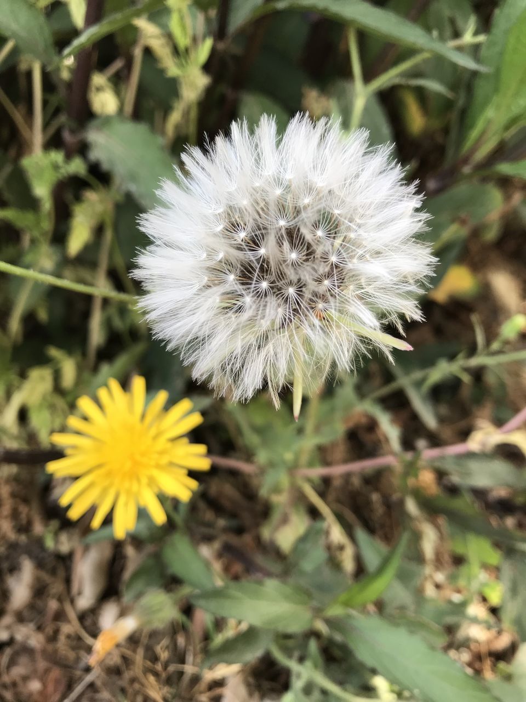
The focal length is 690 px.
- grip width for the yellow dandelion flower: 29 millimeters
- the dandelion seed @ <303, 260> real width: 44 millimeters
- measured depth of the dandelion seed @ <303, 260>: 115 millimeters
